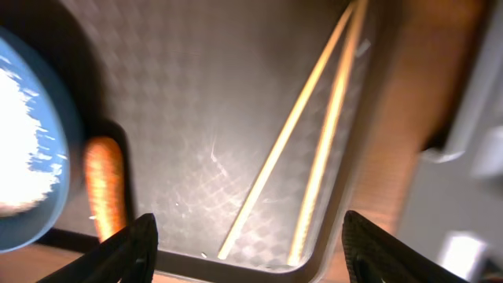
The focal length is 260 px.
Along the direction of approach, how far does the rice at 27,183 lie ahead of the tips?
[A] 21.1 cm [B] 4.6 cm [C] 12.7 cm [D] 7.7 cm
C
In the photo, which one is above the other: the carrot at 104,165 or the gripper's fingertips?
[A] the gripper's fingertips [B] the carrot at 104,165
B
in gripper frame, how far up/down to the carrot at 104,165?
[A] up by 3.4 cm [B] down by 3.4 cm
B
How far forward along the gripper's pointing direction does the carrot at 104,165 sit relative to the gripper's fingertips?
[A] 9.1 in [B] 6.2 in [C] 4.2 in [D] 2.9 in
C
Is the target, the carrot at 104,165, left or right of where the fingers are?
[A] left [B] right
A
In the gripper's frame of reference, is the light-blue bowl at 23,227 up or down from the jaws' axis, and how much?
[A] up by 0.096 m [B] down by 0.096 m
B
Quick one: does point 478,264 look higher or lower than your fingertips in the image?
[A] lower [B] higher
A
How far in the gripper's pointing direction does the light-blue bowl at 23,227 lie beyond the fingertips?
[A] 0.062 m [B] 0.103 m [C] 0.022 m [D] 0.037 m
B
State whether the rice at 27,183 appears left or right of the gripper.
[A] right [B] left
B
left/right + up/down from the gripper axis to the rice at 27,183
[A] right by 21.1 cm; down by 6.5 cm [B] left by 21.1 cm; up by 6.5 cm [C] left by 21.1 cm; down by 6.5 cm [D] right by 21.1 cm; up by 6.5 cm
C
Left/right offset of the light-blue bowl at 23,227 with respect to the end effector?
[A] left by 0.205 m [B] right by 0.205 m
A
